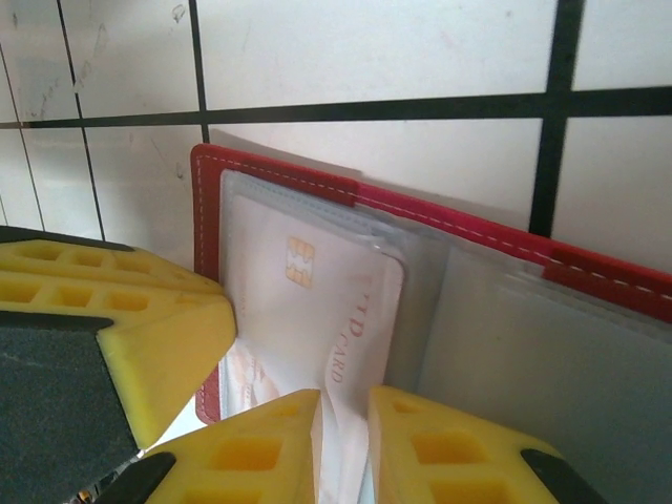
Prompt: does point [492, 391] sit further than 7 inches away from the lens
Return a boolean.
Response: false

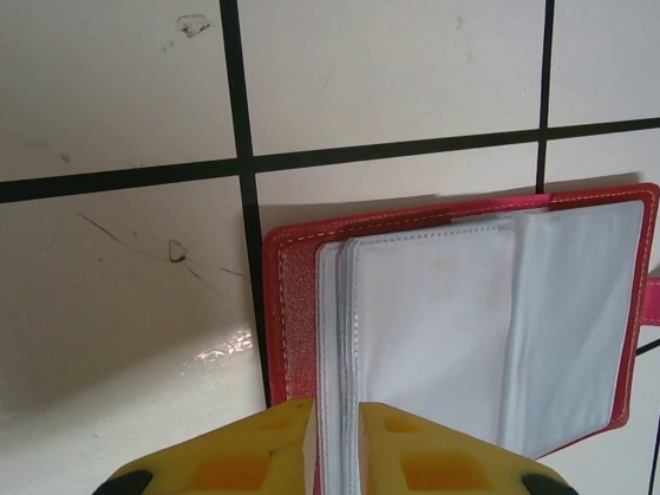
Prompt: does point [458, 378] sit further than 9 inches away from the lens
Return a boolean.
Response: false

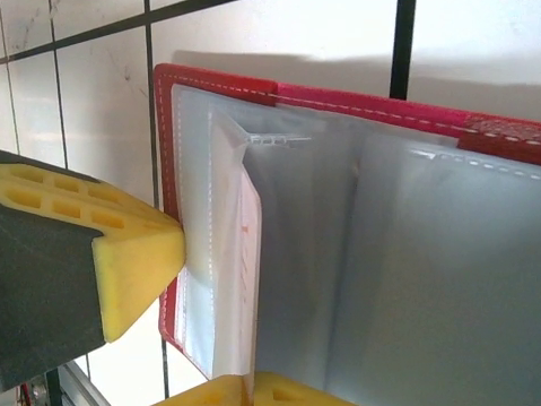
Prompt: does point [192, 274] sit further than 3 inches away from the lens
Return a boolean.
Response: true

